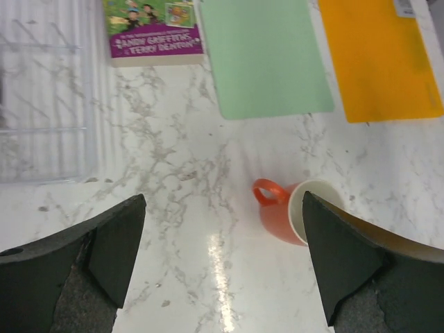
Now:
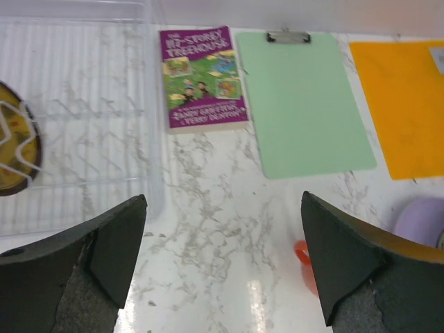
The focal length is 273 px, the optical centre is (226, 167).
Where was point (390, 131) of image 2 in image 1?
[349, 74]
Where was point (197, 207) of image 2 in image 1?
[147, 149]
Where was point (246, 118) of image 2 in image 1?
[201, 52]
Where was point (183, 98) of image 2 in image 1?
[126, 22]
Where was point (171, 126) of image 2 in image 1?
[112, 56]
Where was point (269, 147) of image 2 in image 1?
[226, 85]
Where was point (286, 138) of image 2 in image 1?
[244, 76]
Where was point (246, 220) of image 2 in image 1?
[202, 163]
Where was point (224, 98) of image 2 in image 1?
[175, 25]
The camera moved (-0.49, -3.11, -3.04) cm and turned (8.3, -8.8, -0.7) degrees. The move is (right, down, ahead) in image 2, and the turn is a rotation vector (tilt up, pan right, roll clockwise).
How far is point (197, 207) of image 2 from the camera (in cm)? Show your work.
Same point in image 1: (147, 149)
Lens distortion: small
Without the rotation = (147, 149) rotated by (-8.3, 8.8, 0.7) degrees = (191, 188)
Disparity in y = 188 − 207 = -19 px
Pixels from centre = 188 − 167 = 21 px
Depth = (focal length × move down − pixels from centre × move ahead) ÷ disparity = (273 × (-3.11) − 21 × (-3.04)) ÷ (-19) = (-849.03 − (-63.84)) ÷ (-19) = -785.19 ÷ (-19) = 41.3 cm
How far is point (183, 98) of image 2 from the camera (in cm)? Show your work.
Same point in image 1: (126, 22)
Lens distortion: small
Without the rotation = (126, 22) rotated by (-8.3, 8.8, 0.7) degrees = (177, 73)
Disparity in y = 73 − 98 = -25 px
Pixels from centre = 73 − 167 = -94 px
Depth = (focal length × move down − pixels from centre × move ahead) ÷ disparity = (273 × (-3.11) − (-94) × (-3.04)) ÷ (-25) = (-849.03 − 285.76) ÷ (-25) = -1134.79 ÷ (-25) = 45.4 cm
